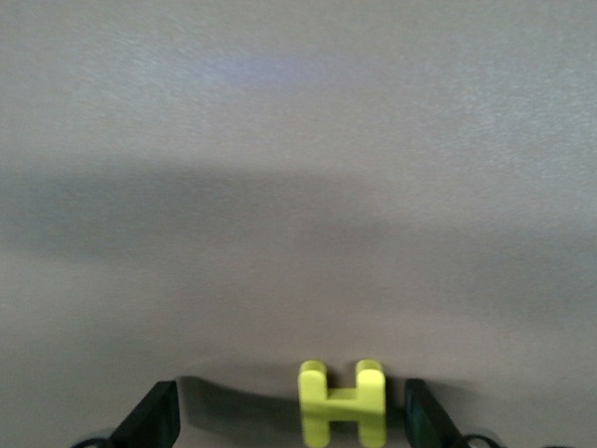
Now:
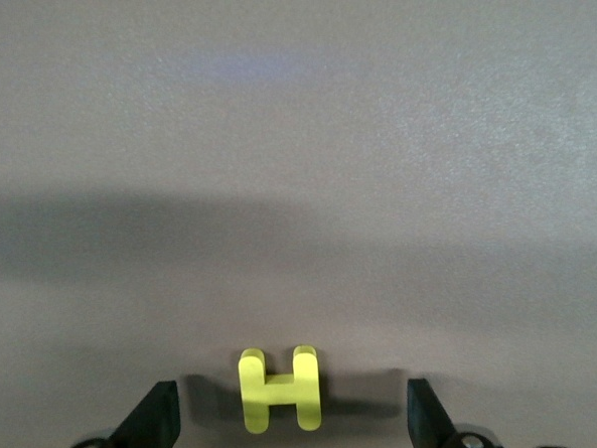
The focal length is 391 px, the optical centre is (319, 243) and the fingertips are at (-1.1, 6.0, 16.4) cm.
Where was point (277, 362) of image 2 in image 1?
[339, 375]
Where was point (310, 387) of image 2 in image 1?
[375, 404]
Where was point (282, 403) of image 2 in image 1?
[344, 419]
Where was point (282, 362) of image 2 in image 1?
[345, 376]
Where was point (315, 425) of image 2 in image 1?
[379, 443]
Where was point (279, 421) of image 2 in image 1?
[340, 438]
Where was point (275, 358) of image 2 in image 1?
[337, 372]
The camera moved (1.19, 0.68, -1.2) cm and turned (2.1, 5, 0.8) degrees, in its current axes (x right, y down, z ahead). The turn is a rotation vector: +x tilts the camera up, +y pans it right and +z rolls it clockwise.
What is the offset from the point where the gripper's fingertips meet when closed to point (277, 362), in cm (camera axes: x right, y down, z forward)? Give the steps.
Match in image 1: (339, 375)
Lens distortion: small
Corrected for the turn = (339, 375) rotated by (-2.1, -5, -0.8) degrees = (307, 391)
Parallax in x = 307 - 277 = 30 px
Pixels from centre = 307 - 319 = -12 px
Depth = (focal length × move right - pixels from centre × move ahead) / parallax = (391 × 1.19 - (-12) × (-1.2)) / 30 = (465.29 - 14.4) / 30 = 450.89 / 30 = 15.0 cm
Right of the camera = (x - centre x) × depth / focal length = (277 - 319) × 15.0 / 391 = -1.6 cm
Down from the camera = (y - centre y) × depth / focal length = (362 - 243) × 15.0 / 391 = 4.6 cm
Offset = (right, down, depth) - fingertips = (-1.6, 4.6, 15.0) - (-1.1, 6.0, 16.4) = (-0.5, -1.4, -1.4) cm
Between the fingers? maybe
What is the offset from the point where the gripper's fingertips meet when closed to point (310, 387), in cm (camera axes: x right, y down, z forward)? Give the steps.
Match in image 1: (375, 404)
Lens distortion: small
Corrected for the turn = (375, 404) rotated by (-2.1, -5, -0.8) degrees = (343, 419)
Parallax in x = 343 - 310 = 33 px
Pixels from centre = 343 - 319 = 24 px
Depth = (focal length × move right - pixels from centre × move ahead) / parallax = (391 × 1.19 - 24 × (-1.2)) / 33 = (465.29 - (-28.8)) / 33 = 494.09 / 33 = 15.0 cm
Right of the camera = (x - centre x) × depth / focal length = (310 - 319) × 15.0 / 391 = -0.3 cm
Down from the camera = (y - centre y) × depth / focal length = (387 - 243) × 15.0 / 391 = 5.5 cm
Offset = (right, down, depth) - fingertips = (-0.3, 5.5, 15.0) - (-1.1, 6.0, 16.4) = (0.8, -0.5, -1.4) cm
Between the fingers? yes
